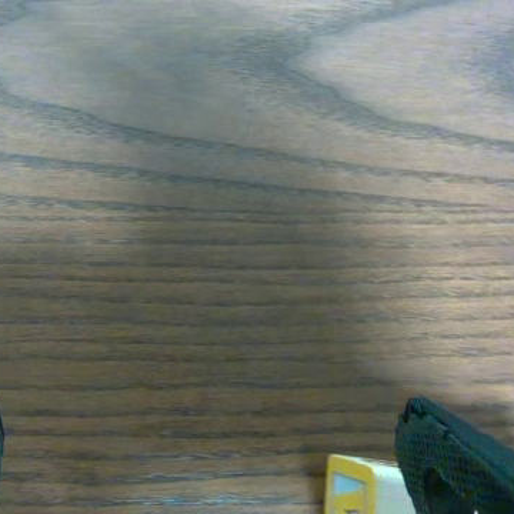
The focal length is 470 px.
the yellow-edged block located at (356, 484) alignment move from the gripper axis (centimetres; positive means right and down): 3.9, 2.7
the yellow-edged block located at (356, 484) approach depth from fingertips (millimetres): 6
